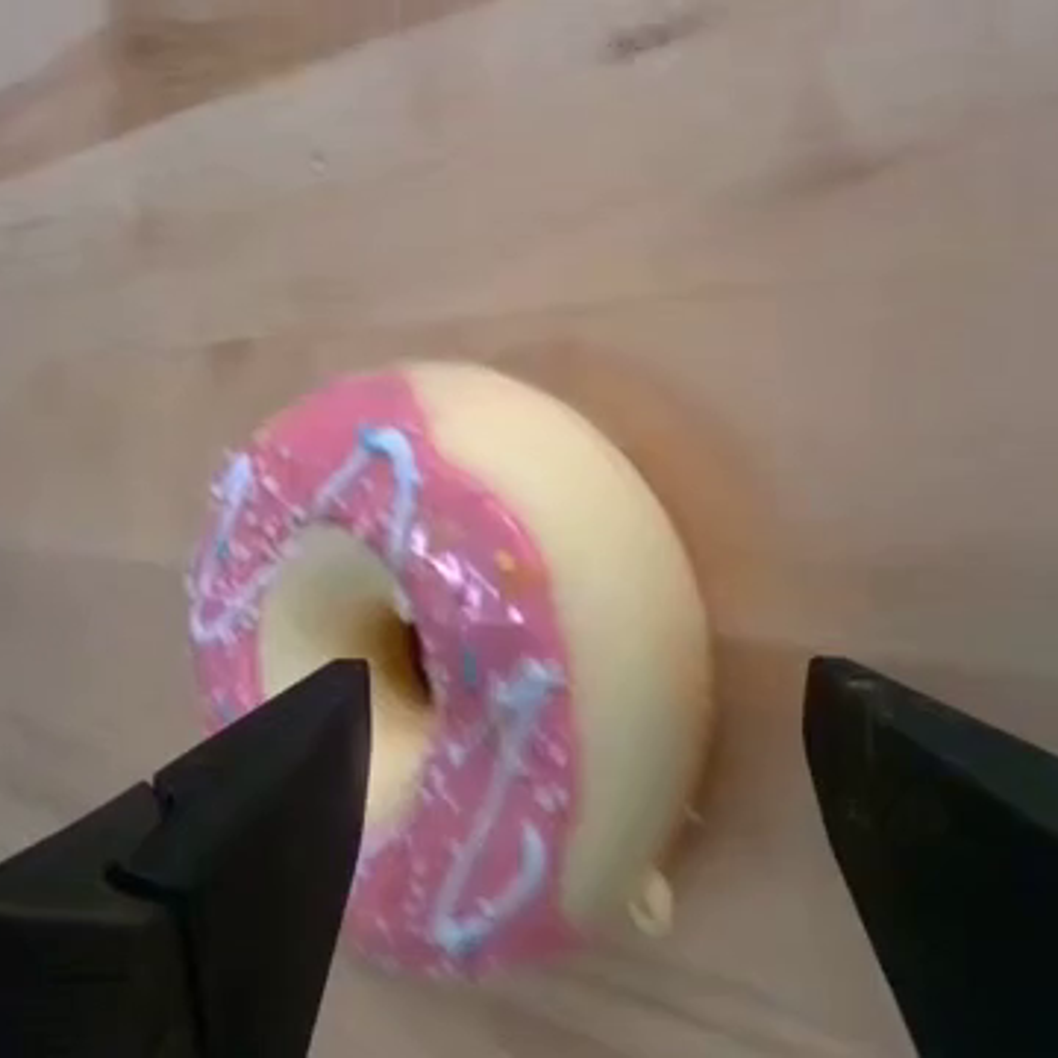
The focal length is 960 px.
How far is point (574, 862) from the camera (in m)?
0.109
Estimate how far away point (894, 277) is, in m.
0.106
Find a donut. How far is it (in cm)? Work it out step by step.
Pixel: (439, 542)
Edge pixels: (381, 371), (528, 961)
Apparent size = √((528 − 381)² + (961 − 371)²) = 608 px
Real size ≈ 7.6 cm
Distance from the camera = focal length × real size / apparent size = 960 × 7.6 / 608 = 12.0 cm
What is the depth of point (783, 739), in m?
0.120
